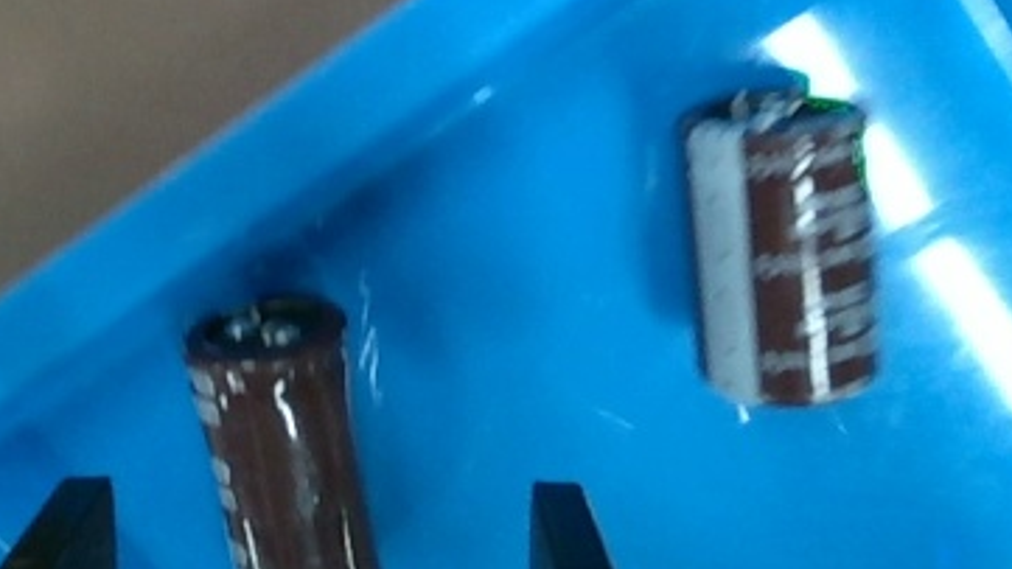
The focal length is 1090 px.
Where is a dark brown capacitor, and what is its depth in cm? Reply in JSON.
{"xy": [270, 362], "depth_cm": 17.2}
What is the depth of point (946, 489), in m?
0.202
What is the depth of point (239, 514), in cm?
18.1
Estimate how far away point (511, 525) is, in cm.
21.3
